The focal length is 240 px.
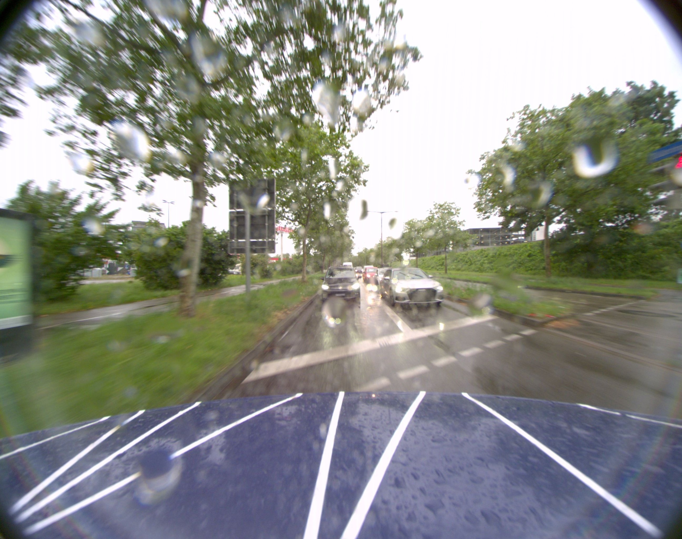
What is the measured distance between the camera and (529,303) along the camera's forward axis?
7.40 m

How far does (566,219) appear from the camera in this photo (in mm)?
22250

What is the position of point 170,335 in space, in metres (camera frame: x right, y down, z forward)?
(-3.39, 1.24, 4.74)

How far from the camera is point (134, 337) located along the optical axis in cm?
436

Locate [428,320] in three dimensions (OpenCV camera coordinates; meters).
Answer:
(2.61, 1.47, 7.27)

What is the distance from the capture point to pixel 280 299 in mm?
11086

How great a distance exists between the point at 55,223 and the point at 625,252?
3840 cm

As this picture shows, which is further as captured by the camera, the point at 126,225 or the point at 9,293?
the point at 126,225

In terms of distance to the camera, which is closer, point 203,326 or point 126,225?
point 203,326

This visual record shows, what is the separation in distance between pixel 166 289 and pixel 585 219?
92.2ft

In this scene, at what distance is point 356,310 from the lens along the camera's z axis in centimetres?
920

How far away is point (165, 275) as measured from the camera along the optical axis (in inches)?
575

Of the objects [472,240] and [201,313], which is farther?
[472,240]

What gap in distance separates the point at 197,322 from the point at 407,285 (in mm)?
6784

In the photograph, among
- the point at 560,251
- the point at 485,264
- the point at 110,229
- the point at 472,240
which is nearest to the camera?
the point at 110,229

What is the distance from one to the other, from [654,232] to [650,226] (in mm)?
3622

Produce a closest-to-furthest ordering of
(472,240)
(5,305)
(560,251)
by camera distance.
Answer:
1. (5,305)
2. (560,251)
3. (472,240)

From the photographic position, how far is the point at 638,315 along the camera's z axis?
25.8 feet

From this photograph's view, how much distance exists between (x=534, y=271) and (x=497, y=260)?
13034mm

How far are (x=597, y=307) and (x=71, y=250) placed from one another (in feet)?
65.7

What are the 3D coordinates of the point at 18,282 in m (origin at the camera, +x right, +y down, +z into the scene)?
(-5.23, 0.17, 3.87)

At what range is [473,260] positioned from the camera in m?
53.3

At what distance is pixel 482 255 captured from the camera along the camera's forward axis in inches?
2113
